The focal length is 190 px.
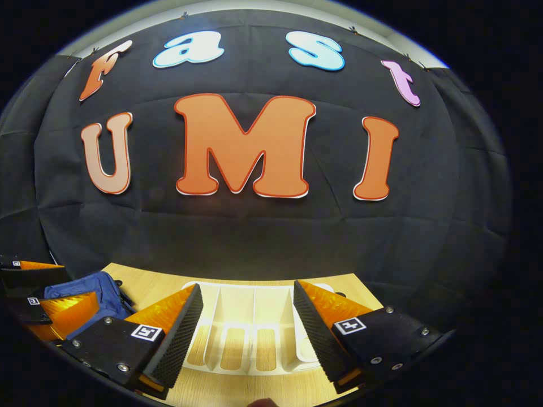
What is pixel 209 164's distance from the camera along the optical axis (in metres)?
0.43

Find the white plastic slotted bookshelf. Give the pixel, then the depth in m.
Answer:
(245, 316), 0.372 m

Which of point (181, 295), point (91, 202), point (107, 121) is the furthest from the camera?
point (91, 202)

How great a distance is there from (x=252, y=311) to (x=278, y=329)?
108 mm

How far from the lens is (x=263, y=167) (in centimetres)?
44.2

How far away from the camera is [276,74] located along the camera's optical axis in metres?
0.37

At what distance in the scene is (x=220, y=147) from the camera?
414mm

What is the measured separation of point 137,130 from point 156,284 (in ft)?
1.99

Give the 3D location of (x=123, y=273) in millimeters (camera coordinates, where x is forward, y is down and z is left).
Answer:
(504, 330, 592)

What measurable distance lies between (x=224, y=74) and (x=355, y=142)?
1.354ft

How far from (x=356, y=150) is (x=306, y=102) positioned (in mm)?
202

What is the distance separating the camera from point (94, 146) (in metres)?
0.35

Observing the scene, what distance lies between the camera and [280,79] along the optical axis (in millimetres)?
377

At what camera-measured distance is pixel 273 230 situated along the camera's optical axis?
53.1cm

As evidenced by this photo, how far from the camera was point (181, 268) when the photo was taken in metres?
0.56

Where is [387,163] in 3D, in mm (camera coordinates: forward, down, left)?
(479, -142, -376)

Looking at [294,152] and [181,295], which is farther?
[294,152]

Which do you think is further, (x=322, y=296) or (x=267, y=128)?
(x=267, y=128)
